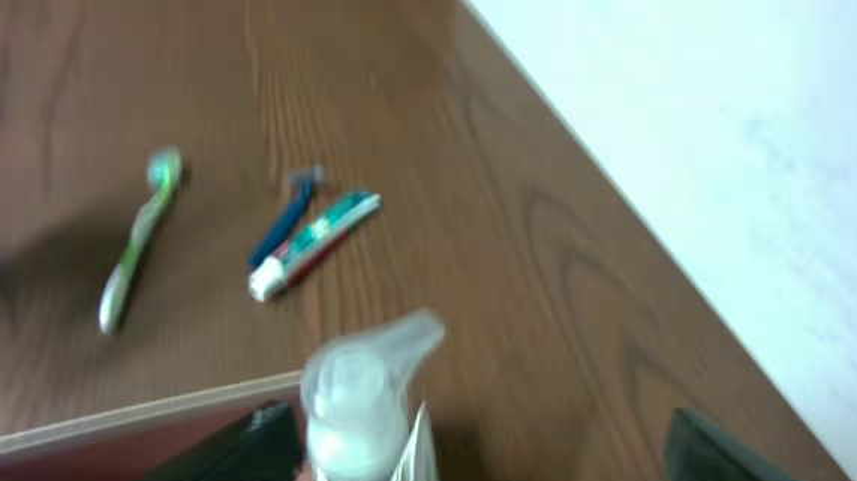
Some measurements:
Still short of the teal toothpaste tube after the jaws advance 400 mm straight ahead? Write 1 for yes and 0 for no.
0
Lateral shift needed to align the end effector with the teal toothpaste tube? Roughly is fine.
The left/right displacement of the teal toothpaste tube relative to the tool tip is 149 mm left.
